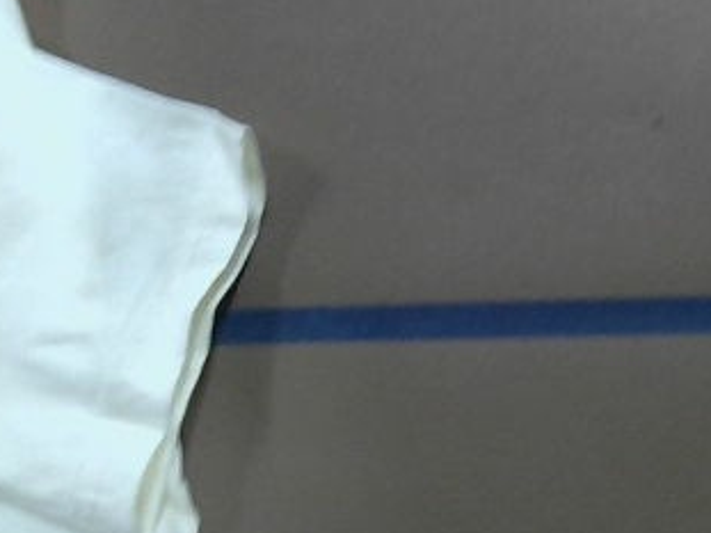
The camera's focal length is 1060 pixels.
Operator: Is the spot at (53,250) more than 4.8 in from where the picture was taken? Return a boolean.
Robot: True
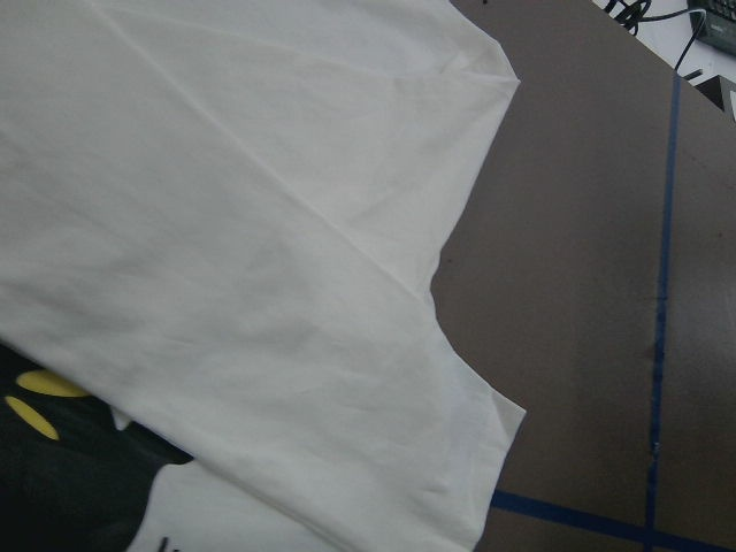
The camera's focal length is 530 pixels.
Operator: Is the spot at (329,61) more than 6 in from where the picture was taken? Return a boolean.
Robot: True
